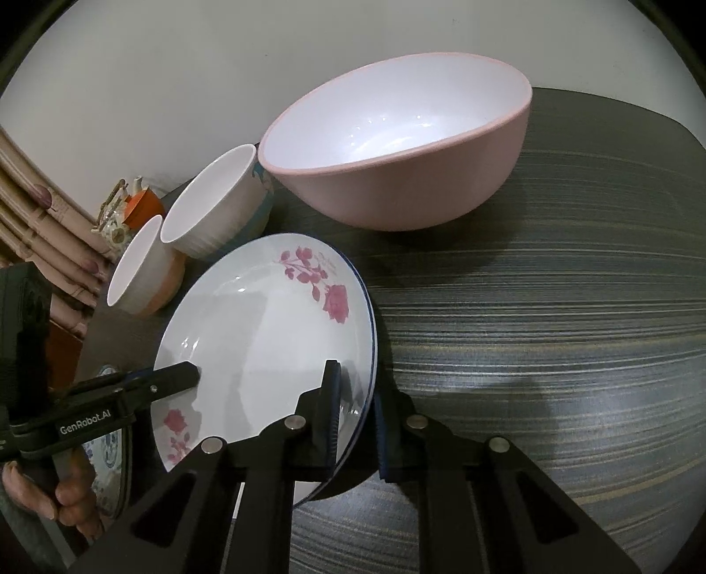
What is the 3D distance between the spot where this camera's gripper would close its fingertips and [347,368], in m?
0.006

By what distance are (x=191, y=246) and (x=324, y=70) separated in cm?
26.4

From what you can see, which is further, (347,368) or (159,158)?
(159,158)

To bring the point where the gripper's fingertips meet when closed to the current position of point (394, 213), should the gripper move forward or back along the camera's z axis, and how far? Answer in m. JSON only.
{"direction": "back", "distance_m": 0.026}

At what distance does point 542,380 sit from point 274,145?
192 mm

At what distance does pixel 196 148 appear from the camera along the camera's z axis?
0.374 m

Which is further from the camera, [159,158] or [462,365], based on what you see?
[159,158]

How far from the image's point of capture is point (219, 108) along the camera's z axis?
0.300 m

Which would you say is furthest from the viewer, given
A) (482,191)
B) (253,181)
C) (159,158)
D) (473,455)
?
(159,158)

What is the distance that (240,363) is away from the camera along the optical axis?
0.533 feet

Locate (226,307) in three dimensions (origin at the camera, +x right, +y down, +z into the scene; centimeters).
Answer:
(-9.2, 0.6, 18.5)

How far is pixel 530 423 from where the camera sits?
0.309 feet

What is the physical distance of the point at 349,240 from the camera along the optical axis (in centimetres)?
18.3

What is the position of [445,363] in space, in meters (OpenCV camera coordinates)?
(0.046, 0.031, 0.125)

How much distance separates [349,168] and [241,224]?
0.143 meters

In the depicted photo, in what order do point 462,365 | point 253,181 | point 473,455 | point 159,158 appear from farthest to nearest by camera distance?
point 159,158 → point 253,181 → point 462,365 → point 473,455

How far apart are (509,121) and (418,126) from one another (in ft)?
0.406

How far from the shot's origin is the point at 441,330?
13.2 centimetres

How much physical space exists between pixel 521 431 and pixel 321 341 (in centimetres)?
11.3

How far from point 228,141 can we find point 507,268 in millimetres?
444

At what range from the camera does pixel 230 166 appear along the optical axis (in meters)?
0.230

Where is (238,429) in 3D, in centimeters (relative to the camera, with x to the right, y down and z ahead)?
(-6.8, 7.9, 14.1)

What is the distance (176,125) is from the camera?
0.322m

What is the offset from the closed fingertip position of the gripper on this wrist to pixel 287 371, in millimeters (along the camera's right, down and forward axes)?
(-38, 4, 18)

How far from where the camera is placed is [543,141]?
0.524 feet

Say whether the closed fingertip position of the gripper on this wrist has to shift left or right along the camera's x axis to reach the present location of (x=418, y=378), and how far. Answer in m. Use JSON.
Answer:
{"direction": "right", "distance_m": 0.032}

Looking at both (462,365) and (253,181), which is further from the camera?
(253,181)
